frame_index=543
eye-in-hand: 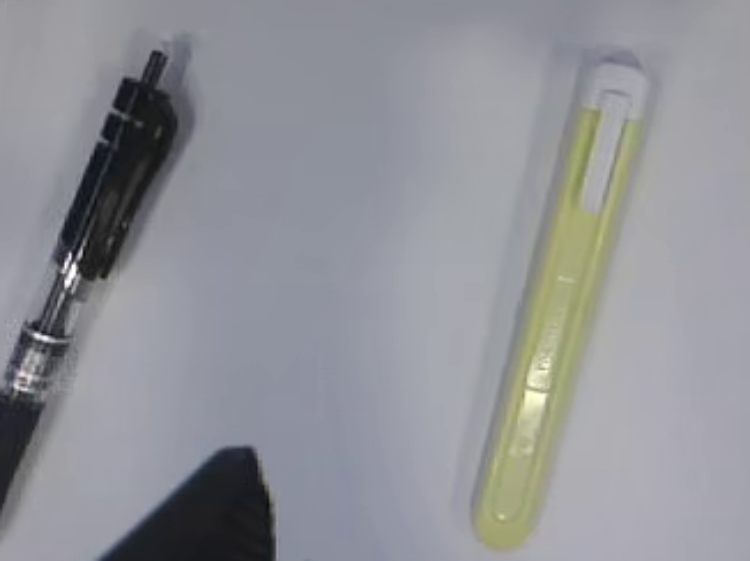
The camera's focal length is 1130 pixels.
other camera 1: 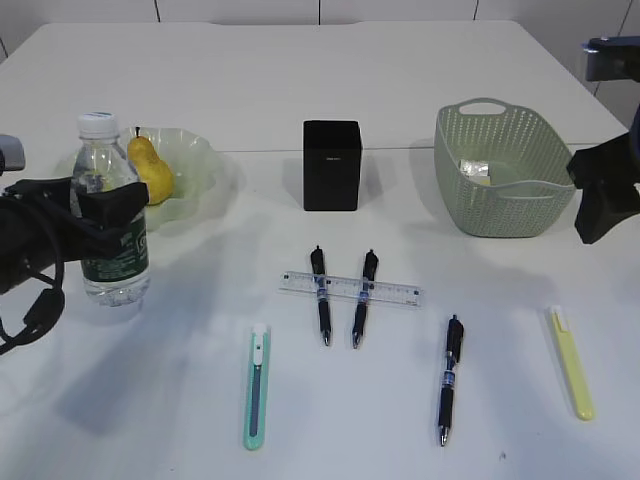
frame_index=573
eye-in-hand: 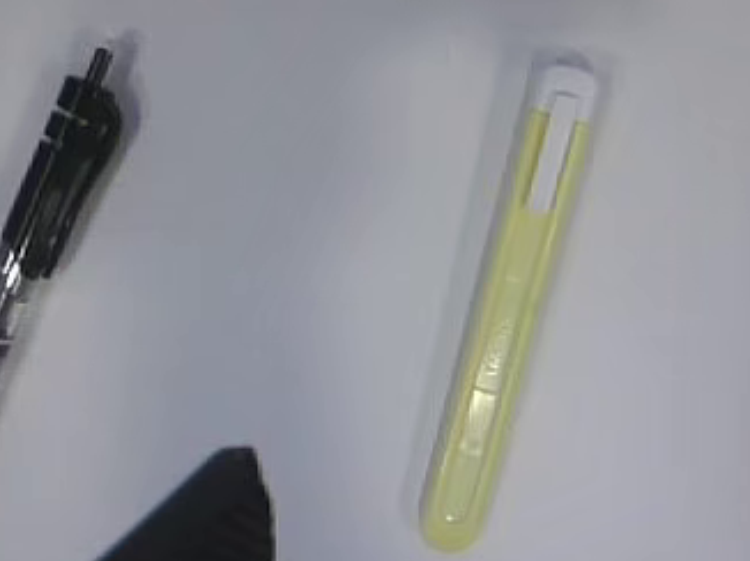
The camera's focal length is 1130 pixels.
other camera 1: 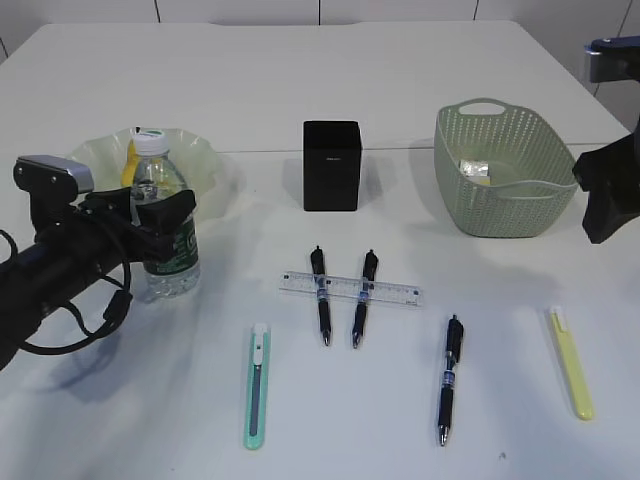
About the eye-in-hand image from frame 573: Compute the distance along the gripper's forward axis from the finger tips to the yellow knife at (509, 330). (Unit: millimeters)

149 mm.

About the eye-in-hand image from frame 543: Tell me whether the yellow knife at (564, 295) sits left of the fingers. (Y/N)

N.

